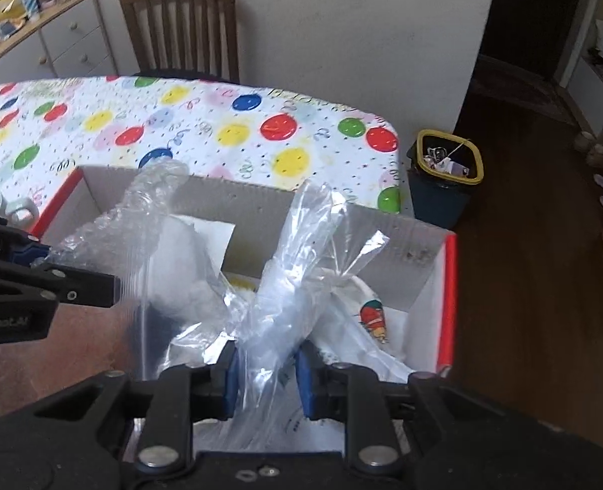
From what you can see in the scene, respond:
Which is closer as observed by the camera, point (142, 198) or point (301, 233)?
point (301, 233)

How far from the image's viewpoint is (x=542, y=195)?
1496mm

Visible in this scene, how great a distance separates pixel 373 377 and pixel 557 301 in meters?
1.459

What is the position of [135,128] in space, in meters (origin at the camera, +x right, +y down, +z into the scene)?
(-0.219, -0.159, 0.448)

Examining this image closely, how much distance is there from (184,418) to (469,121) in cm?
206.8

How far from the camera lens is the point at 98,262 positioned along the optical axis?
0.173 metres

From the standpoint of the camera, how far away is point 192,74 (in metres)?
1.138

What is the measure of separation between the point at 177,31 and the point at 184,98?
0.829 m

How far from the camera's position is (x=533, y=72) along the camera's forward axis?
2246 millimetres

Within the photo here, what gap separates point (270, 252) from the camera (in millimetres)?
282

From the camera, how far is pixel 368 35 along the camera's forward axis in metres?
1.015

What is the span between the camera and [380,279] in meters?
0.273

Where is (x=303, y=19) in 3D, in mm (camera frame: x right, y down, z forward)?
(18, -704, 1012)

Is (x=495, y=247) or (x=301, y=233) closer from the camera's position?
(x=301, y=233)

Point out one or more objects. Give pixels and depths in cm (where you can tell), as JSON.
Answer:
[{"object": "small bin", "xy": [446, 181], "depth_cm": 112.0}, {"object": "crumpled clear plastic bag", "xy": [304, 272]}, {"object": "wooden chair", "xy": [183, 26], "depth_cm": 106.0}]

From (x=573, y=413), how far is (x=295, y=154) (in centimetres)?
125.0

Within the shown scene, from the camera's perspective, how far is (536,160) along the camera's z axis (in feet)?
5.416

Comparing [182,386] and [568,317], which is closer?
[182,386]
